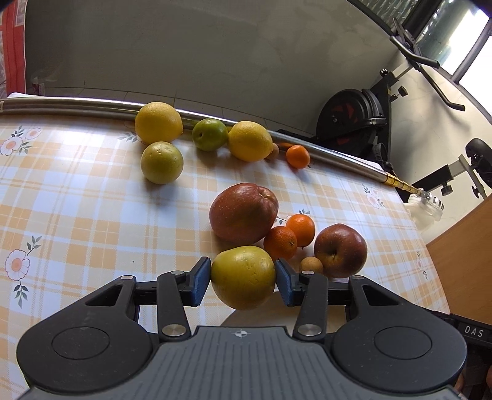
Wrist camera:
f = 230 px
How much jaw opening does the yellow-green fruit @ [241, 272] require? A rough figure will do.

about 4 cm

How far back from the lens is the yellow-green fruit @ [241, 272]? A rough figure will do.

about 12 cm

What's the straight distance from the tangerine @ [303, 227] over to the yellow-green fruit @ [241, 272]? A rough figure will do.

about 15 cm

